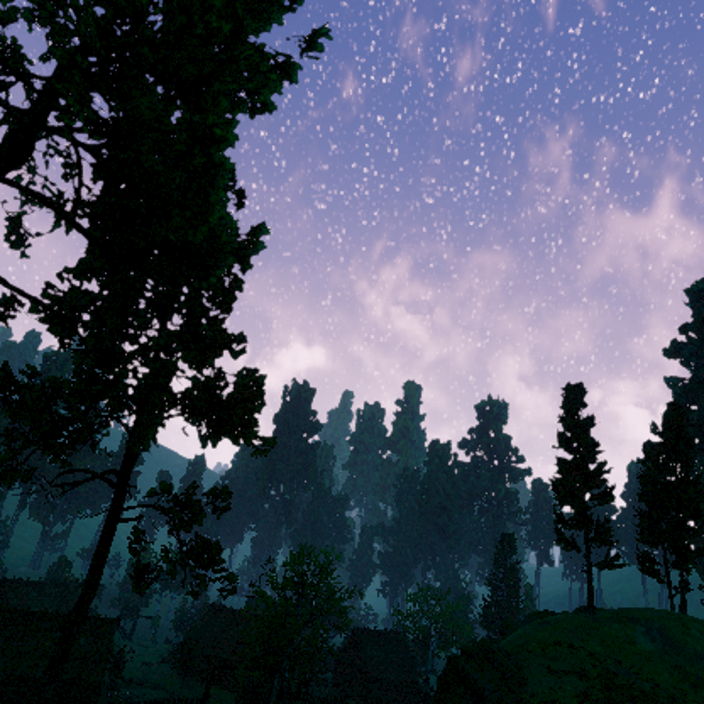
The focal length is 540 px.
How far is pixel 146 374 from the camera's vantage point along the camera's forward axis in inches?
803

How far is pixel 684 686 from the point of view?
103ft

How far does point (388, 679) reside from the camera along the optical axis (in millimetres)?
75220

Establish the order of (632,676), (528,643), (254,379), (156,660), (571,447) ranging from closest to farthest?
(254,379), (632,676), (528,643), (571,447), (156,660)

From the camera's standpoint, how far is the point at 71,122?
13.9 metres

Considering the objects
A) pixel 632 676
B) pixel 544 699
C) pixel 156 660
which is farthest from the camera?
pixel 156 660

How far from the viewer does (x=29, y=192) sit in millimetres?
16552

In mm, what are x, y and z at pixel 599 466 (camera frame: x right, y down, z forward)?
(18867, 8394, 41413)

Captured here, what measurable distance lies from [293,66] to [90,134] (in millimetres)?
7742

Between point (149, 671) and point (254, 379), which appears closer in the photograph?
point (254, 379)

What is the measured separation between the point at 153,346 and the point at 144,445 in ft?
13.6

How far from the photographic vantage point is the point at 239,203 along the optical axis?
28.1 m

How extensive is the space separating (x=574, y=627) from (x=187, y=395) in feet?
95.0

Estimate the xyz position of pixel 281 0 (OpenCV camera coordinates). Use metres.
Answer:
(-2.53, -12.72, 18.40)

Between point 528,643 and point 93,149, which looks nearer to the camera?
point 93,149

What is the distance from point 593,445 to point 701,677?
14.9 m

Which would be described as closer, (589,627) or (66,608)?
(589,627)

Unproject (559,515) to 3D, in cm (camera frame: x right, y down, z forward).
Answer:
(1528, 1169, 4057)

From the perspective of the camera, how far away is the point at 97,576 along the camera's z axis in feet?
72.1

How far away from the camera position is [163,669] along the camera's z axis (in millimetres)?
77271

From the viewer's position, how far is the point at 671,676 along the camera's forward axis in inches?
1261

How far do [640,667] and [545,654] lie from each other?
531 centimetres

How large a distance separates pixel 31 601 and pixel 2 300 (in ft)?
233
